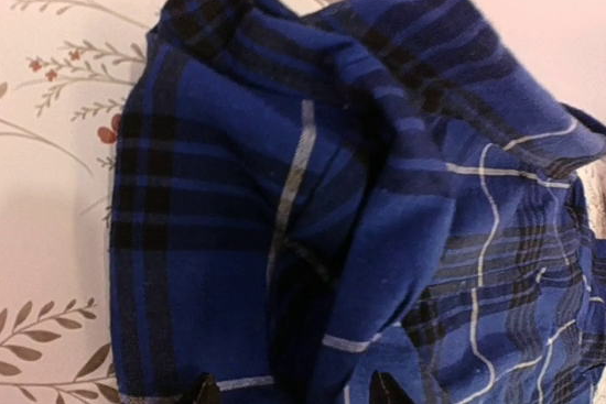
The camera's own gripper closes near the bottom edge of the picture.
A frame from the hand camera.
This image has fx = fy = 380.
Query: What's the approach distance from the fingertips to the cloth seen at <347, 204>? Report lengths in mm. Format: JSON
Result: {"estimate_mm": 28}
Query: Is the cloth seen at <347, 204> within 21 mm of the gripper's line of approach? Format: JSON
Result: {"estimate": false}
